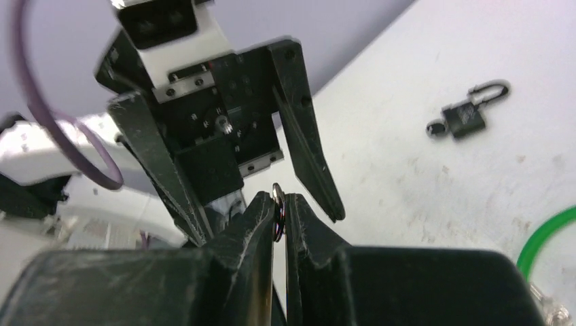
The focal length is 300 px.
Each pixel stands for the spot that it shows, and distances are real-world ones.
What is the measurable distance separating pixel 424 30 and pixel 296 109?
0.587 meters

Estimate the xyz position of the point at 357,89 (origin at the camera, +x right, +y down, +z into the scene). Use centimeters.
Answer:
(16.3, -16.7, 67.1)

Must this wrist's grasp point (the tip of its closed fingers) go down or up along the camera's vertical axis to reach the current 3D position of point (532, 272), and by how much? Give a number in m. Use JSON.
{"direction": "down", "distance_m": 0.106}

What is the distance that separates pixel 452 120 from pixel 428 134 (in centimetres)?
4.2

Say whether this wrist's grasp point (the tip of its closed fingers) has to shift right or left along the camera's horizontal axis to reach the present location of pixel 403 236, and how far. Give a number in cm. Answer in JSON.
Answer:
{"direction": "right", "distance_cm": 17.8}

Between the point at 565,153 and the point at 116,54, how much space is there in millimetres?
510

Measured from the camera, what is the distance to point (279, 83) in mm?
198

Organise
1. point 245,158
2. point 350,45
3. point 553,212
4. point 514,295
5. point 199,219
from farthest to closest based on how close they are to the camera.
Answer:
point 350,45, point 553,212, point 245,158, point 199,219, point 514,295

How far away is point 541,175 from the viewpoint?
36.9cm

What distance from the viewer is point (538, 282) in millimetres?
320

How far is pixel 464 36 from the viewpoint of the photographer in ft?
1.840

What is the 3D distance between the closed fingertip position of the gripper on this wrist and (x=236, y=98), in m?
0.091

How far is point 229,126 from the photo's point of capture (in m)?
0.223

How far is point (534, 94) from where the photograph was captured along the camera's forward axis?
42.6 centimetres

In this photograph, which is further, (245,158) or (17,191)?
(17,191)

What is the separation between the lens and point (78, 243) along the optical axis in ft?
3.071

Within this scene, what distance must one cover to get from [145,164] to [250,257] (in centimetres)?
13.5

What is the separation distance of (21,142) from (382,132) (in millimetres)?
545

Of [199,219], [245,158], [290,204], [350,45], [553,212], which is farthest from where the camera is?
[350,45]

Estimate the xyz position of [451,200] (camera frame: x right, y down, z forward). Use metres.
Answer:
(0.238, 0.054, 0.421)

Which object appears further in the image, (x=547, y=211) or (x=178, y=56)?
(x=547, y=211)

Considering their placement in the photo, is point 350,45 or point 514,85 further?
point 350,45

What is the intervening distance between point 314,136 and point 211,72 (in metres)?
0.081

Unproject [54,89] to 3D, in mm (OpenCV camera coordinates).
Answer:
(-470, -149, 592)

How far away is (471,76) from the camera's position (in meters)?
0.506

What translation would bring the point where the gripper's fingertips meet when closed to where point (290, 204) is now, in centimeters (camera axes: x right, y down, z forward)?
(0.5, -0.1, -2.7)

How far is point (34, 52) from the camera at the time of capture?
54.7 cm
